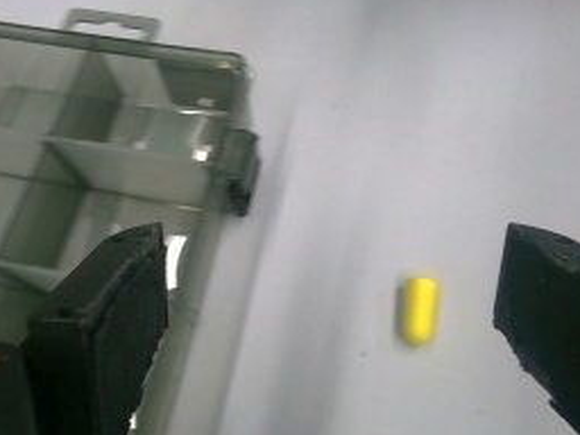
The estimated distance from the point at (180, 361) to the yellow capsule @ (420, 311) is 9.2cm.
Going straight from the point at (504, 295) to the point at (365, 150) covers 13.5cm.
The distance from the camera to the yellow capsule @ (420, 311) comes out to 18.4cm.
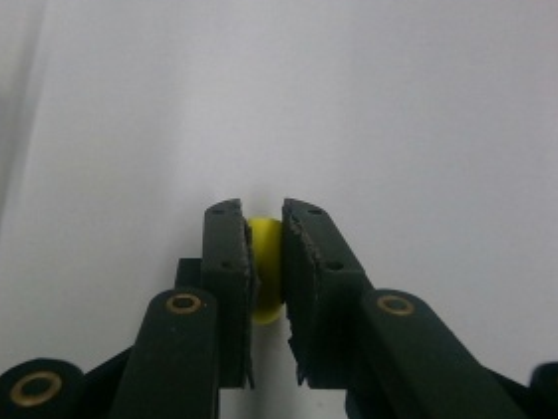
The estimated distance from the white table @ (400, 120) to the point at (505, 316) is 6.4cm.
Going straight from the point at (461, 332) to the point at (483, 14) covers 10.3cm.
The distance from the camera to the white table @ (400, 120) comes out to 13.8cm.
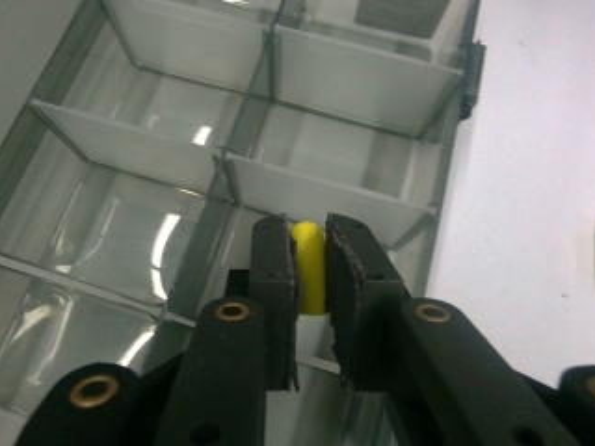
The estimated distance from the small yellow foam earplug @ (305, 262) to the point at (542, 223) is 11.8cm.
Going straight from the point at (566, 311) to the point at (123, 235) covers 16.8cm.
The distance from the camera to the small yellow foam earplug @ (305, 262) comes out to 9.2cm.
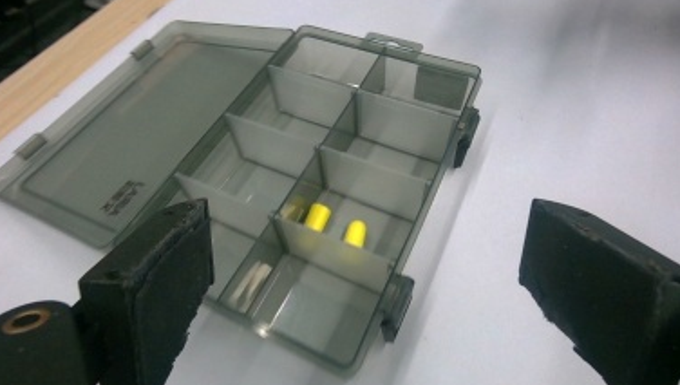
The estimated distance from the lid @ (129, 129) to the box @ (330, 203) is 16.3cm.
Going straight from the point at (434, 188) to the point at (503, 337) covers 8.2cm.
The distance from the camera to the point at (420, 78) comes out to 26.9cm.
